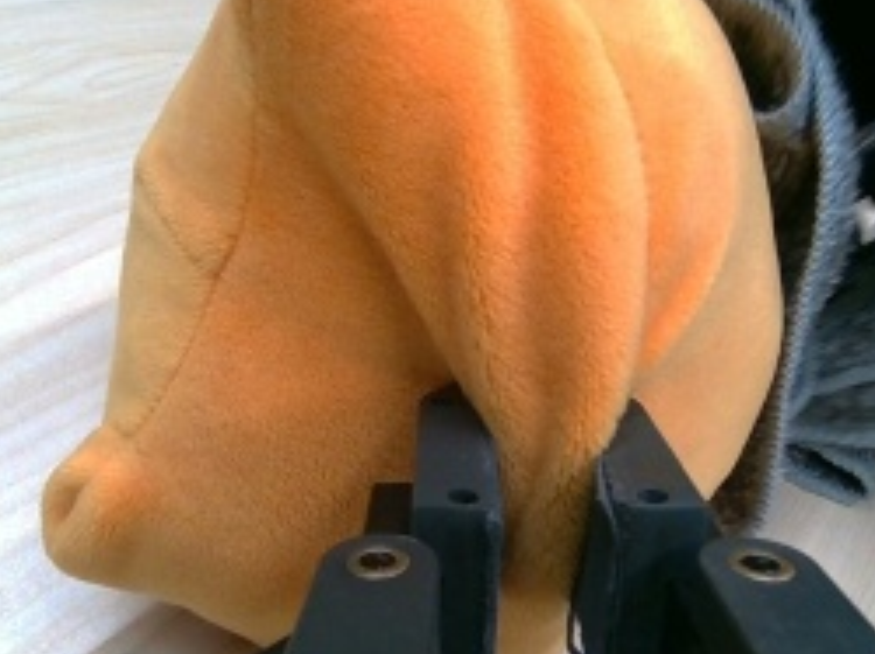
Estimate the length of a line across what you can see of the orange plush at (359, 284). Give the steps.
True size: about 10.4 cm
Opposite edges: (131, 221), (764, 398)
Size in the image = sqrt((764 - 131)^2 + (398 - 221)^2) = 657 px
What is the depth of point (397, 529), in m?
0.085
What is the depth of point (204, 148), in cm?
9.3
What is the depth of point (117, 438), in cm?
10.2
